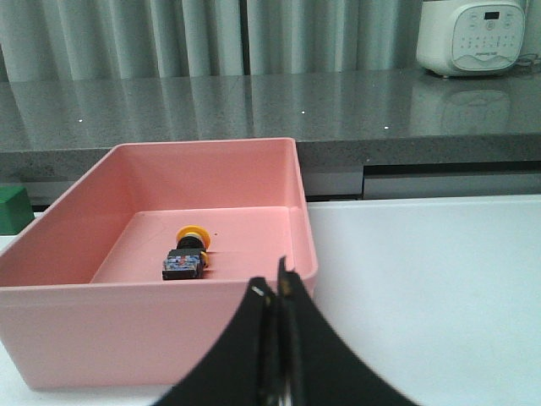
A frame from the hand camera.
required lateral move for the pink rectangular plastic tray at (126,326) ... Left.
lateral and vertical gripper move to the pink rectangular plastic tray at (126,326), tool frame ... Left by 10.3cm, down by 11.8cm.
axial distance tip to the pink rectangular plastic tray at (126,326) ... 14.2cm.
